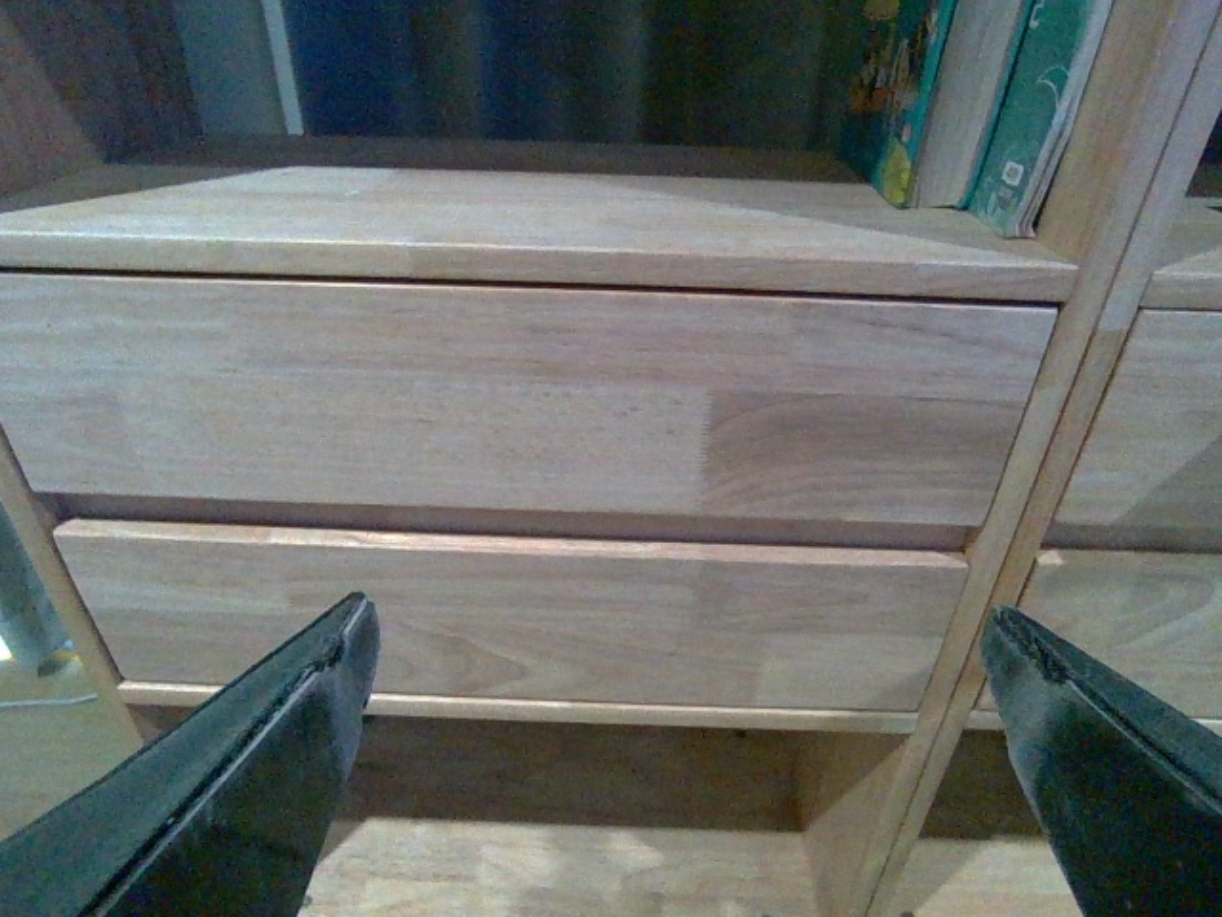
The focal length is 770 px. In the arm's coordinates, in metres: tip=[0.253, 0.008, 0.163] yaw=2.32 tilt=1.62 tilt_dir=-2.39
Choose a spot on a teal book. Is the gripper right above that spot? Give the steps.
Teal book: at (955, 98)
Going straight down, the gripper lands at: (659, 827)
Offset right in the image ≈ 0.177 m
Offset up in the image ≈ 0.376 m
Image right, in the arm's axes = (cos(yaw), sin(yaw)) = (cos(2.32), sin(2.32)) = (-0.681, 0.732)
Image up, in the arm's axes = (-sin(yaw), cos(yaw)) = (-0.732, -0.681)
Move = offset right * image right + offset up * image up = 0.177 * (-0.681, 0.732) + 0.376 * (-0.732, -0.681) = (-0.396, -0.126) m
Target = tip + move = (0.253, 0.008) + (-0.396, -0.126) = (-0.143, -0.118) m
Length of the move = sqrt((-0.396)^2 + (-0.126)^2) = 0.416 m
Lined up (within 0.02 m)? 0.416 >= 0.02, so no
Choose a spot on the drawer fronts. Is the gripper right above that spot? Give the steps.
Drawer fronts: at (514, 402)
Going straight down, the gripper lands at: (659, 827)
Offset right in the image ≈ -0.058 m
Offset up in the image ≈ 0.300 m
Image right, in the arm's axes = (cos(yaw), sin(yaw)) = (cos(2.32), sin(2.32)) = (-0.681, 0.732)
Image up, in the arm's axes = (-sin(yaw), cos(yaw)) = (-0.732, -0.681)
Move = offset right * image right + offset up * image up = -0.058 * (-0.681, 0.732) + 0.300 * (-0.732, -0.681) = (-0.180, -0.247) m
Target = tip + move = (0.253, 0.008) + (-0.180, -0.247) = (0.073, -0.239) m
Length of the move = sqrt((-0.180)^2 + (-0.247)^2) = 0.306 m
Lined up (within 0.02 m)? 0.306 >= 0.02, so no
